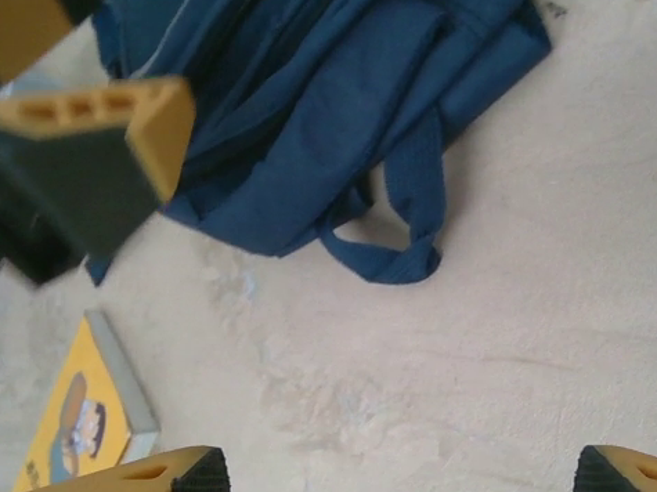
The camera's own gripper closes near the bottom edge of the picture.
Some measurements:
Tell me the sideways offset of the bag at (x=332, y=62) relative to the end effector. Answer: Something like 2.9cm to the left.
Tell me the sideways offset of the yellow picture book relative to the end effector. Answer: Something like 21.8cm to the left.
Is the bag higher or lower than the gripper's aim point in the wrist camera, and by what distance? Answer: 5.1cm up relative to the gripper axis.
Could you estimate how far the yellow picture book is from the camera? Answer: Roughly 38.8cm.
